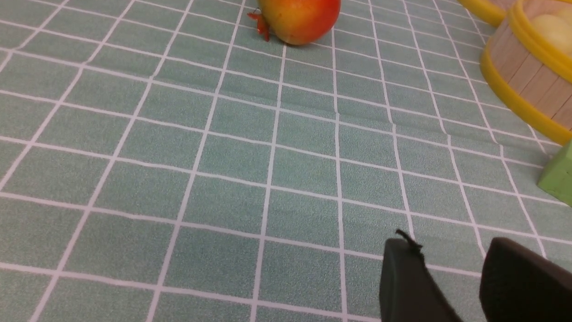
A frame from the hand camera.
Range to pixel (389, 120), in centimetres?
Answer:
Roughly 35.2 centimetres from the viewpoint.
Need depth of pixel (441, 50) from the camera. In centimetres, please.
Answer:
46.7 centimetres, roughly.
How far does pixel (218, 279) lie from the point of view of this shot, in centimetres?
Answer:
About 21.7 centimetres.
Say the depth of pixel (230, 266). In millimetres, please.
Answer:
Its depth is about 224 millimetres.
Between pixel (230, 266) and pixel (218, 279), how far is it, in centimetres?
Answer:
My estimate is 1.0 centimetres.
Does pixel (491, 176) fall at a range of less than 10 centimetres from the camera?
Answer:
no
